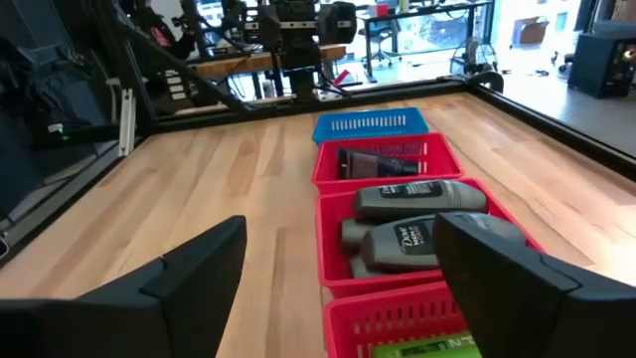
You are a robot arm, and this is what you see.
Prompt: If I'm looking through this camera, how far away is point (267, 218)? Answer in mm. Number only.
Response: 388

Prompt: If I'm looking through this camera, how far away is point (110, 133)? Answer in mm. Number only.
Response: 760

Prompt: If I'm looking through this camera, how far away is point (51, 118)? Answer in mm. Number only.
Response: 726

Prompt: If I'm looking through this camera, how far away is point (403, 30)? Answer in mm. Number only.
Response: 3615

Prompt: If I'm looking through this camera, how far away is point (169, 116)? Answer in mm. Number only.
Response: 768

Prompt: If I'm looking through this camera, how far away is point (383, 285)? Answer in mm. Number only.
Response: 212

